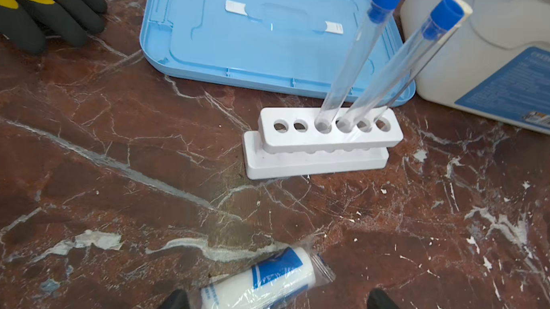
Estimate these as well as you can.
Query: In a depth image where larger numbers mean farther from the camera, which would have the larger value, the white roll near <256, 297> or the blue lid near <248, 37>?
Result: The blue lid.
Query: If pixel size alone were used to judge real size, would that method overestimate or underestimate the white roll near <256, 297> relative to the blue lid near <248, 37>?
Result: Overestimate.
